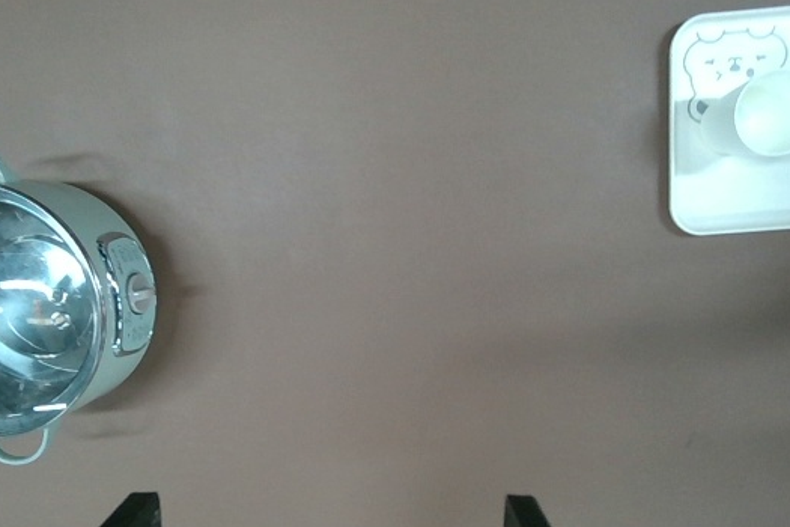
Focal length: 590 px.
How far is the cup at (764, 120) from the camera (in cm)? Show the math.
Real size: about 7.5 cm
Edge pixels: (746, 84), (782, 155)
Size in the image = sqrt((782 - 746)^2 + (155 - 84)^2) = 80 px
Depth = focal length * real size / size in the image = 590 * 7.5 / 80 = 55.3 cm
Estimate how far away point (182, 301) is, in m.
0.663
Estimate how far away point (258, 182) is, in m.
0.639
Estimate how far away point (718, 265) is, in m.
0.630
